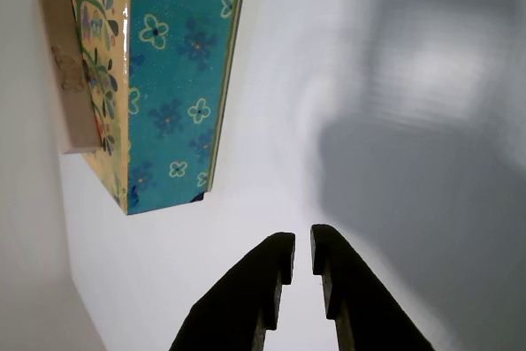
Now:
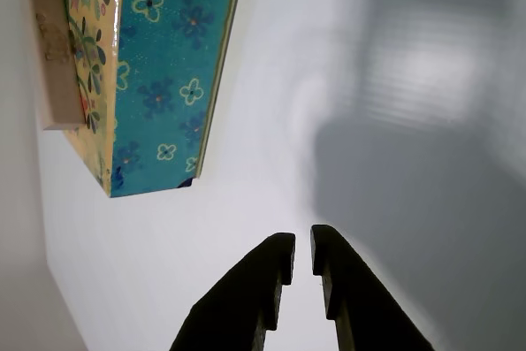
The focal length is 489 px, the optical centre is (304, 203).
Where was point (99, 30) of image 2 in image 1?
[110, 59]
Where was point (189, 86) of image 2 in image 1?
[197, 105]
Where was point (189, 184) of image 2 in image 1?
[201, 198]
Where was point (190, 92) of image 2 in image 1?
[198, 111]
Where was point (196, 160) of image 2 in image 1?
[207, 175]
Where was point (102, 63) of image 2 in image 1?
[114, 90]
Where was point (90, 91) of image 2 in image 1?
[105, 116]
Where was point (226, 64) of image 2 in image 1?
[232, 82]
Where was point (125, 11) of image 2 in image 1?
[133, 41]
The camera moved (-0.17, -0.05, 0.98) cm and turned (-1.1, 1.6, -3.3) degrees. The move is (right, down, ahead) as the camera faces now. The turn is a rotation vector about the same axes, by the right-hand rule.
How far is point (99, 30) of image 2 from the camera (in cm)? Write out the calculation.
Same point in image 1: (110, 59)
Lens distortion: too large to triangulate
Depth: about 15.4 cm
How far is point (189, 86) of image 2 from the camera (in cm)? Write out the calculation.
Same point in image 1: (197, 105)
Lens distortion: too large to triangulate
Depth: about 19.1 cm
